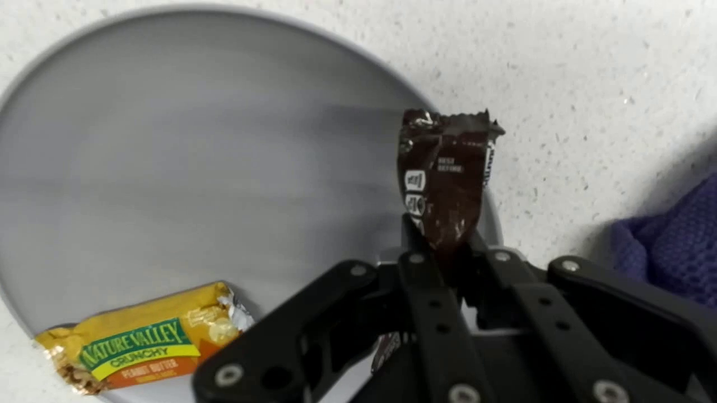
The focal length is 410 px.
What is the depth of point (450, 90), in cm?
18.1
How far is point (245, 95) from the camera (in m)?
0.182
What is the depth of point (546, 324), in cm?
8.8
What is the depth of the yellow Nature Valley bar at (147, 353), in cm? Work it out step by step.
Physical span ≈ 4.3 cm
Edges: (134, 305), (155, 381)
Apparent span = √((155 − 134)² + (381 − 305)²) = 79 px
Depth = focal length × physical span / apparent span = 410 × 4.3 / 79 = 22.3 cm
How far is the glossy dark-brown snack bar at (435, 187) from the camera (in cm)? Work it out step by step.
Physical span ≈ 2.8 cm
Edges: (398, 177), (482, 201)
Apparent span = √((482 − 398)² + (201 − 177)²) = 87 px
Depth = focal length × physical span / apparent span = 410 × 2.8 / 87 = 13.2 cm
